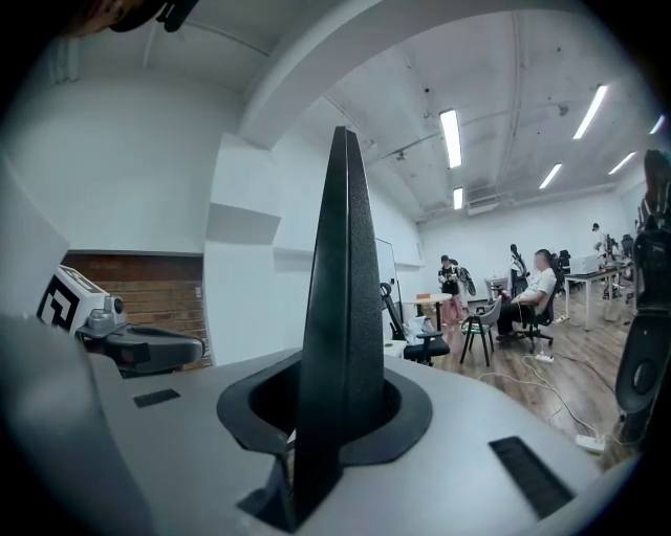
less depth (the spot at pixel (261, 258) vs the spot at pixel (397, 131)):
the spot at pixel (261, 258)
nearer to lens (the spot at pixel (390, 198) / the spot at pixel (381, 164)):
the spot at pixel (381, 164)
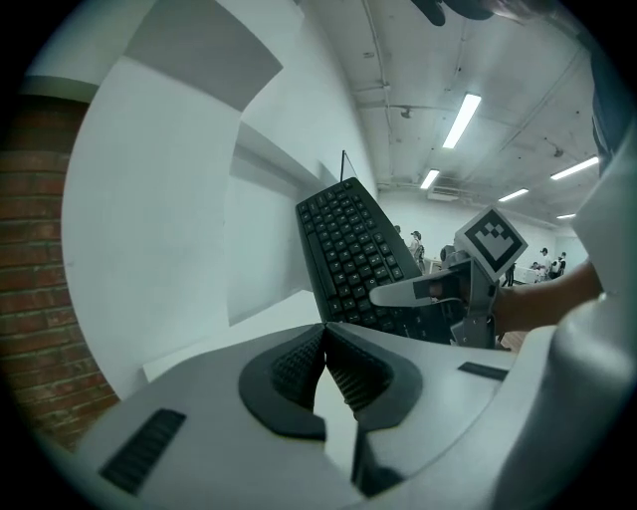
less depth (the spot at pixel (388, 294) vs the spot at pixel (204, 279)):
the spot at pixel (388, 294)
nearer to lens (the spot at pixel (369, 134) / the spot at pixel (413, 273)):
the spot at pixel (413, 273)
